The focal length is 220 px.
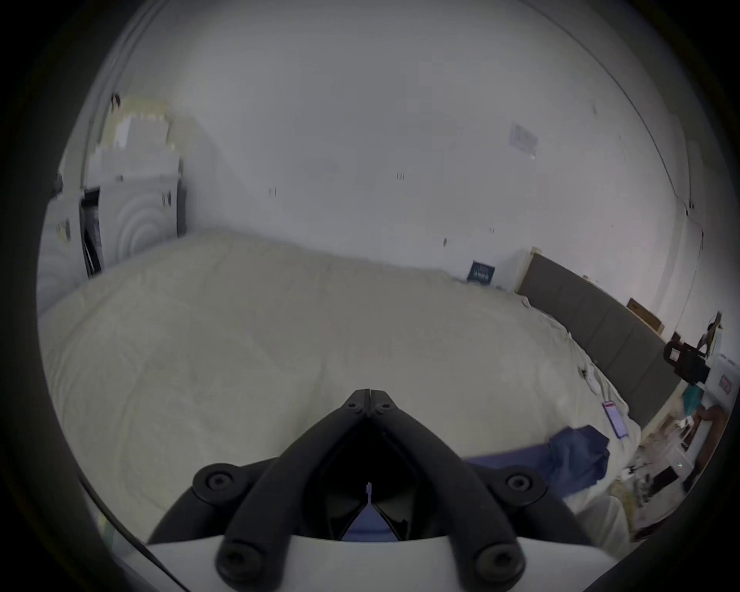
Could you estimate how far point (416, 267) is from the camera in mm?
1231

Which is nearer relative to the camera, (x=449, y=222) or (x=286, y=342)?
(x=286, y=342)

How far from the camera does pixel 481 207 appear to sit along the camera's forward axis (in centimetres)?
107.7

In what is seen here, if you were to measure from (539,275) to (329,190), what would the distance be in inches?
50.27

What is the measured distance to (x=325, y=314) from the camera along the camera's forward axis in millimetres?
567

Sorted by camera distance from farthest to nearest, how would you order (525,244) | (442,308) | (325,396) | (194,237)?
(525,244), (194,237), (442,308), (325,396)

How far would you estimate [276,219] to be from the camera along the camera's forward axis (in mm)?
1075

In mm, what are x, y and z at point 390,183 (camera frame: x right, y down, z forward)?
(101, -581, 1020)

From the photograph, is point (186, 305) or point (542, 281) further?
point (542, 281)

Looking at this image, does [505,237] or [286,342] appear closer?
[286,342]

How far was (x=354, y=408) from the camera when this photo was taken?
0.089 metres

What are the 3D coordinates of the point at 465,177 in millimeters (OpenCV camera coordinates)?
(512, -645, 1003)

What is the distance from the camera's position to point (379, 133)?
897 millimetres

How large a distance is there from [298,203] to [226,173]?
489 mm

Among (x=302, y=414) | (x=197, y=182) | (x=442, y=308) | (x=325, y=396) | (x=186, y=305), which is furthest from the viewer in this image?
(x=197, y=182)

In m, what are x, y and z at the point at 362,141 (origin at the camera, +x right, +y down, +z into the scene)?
(-0.044, -0.776, 0.917)

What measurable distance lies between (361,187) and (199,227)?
1.030 m

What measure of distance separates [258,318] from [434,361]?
1.433ft

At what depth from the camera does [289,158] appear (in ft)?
3.061

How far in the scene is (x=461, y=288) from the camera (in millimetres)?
1027

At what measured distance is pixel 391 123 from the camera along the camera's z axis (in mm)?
872

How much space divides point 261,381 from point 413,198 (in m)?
1.064

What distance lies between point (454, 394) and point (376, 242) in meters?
0.909
